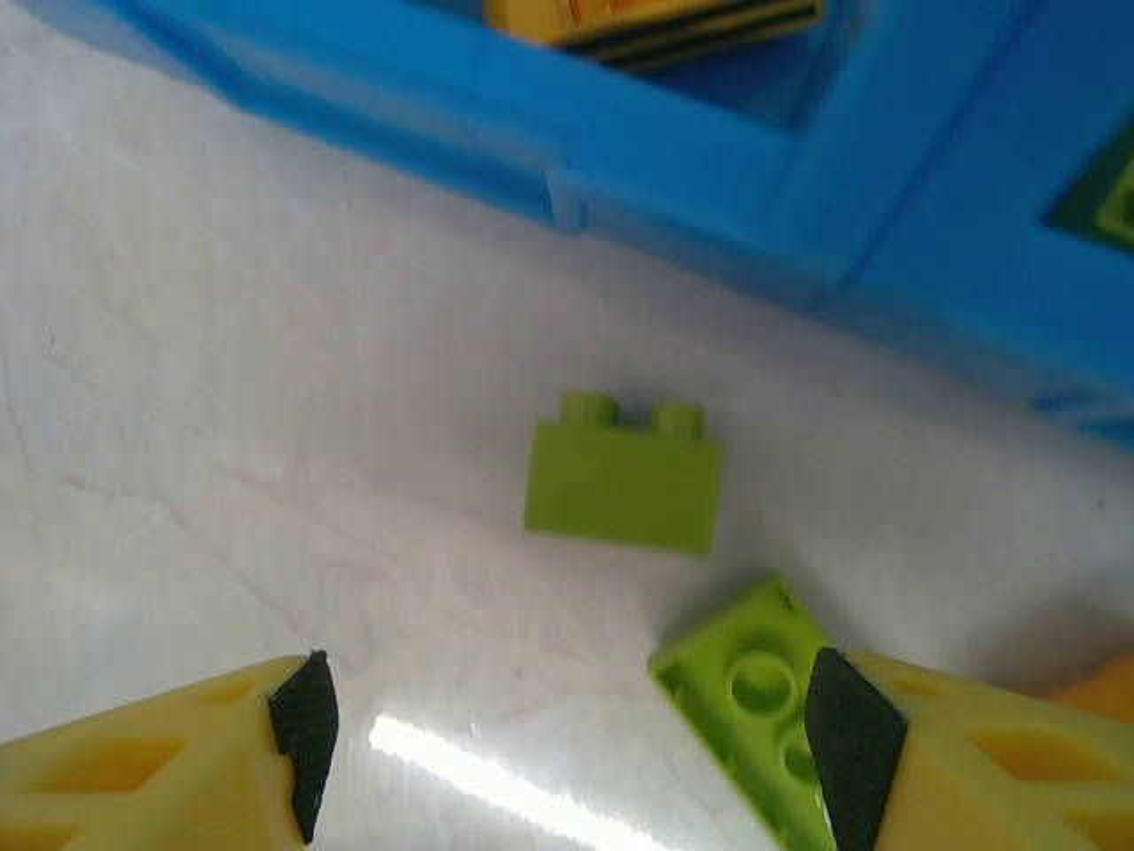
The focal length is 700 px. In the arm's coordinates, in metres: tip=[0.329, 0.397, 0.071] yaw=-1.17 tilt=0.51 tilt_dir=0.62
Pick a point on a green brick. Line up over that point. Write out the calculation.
Green brick: at (624, 476)
Going straight down, the gripper lands at: (598, 603)
Offset right in the image ≈ 0.007 m
Offset up in the image ≈ 0.027 m
Image right, in the arm's axes = (cos(yaw), sin(yaw)) = (cos(-1.17), sin(-1.17)) = (0.390, -0.921)
Image up, in the arm's axes = (-sin(yaw), cos(yaw)) = (0.921, 0.390)
Move = offset right * image right + offset up * image up = 0.007 * (0.390, -0.921) + 0.027 * (0.921, 0.390) = (0.028, 0.004) m
Goal = tip + move = (0.329, 0.397) + (0.028, 0.004) = (0.357, 0.401) m
Distance to move = sqrt(0.028^2 + 0.004^2) = 0.028 m
Lined up to begin with (within 0.02 m)? 0.028 >= 0.02, so no
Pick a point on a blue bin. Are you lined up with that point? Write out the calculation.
Blue bin: at (709, 162)
Going straight down, the gripper lands at: (598, 603)
Offset right in the image ≈ 0.019 m
Offset up in the image ≈ 0.067 m
Image right, in the arm's axes = (cos(yaw), sin(yaw)) = (cos(-1.17), sin(-1.17)) = (0.390, -0.921)
Image up, in the arm's axes = (-sin(yaw), cos(yaw)) = (0.921, 0.390)
Move = offset right * image right + offset up * image up = 0.019 * (0.390, -0.921) + 0.067 * (0.921, 0.390) = (0.069, 0.009) m
Goal = tip + move = (0.329, 0.397) + (0.069, 0.009) = (0.398, 0.406) m
Distance to move = sqrt(0.069^2 + 0.009^2) = 0.070 m
Lined up (within 0.02 m)? 0.070 >= 0.02, so no
